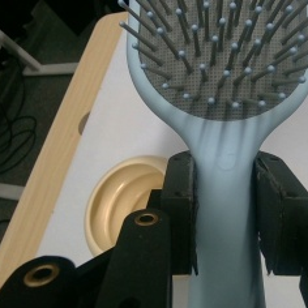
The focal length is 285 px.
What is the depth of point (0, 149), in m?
1.564
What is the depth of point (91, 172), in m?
0.390
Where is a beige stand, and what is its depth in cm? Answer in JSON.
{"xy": [118, 196], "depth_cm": 26.9}
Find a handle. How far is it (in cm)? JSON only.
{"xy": [226, 196], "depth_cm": 8.1}
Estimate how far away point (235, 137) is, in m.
0.084
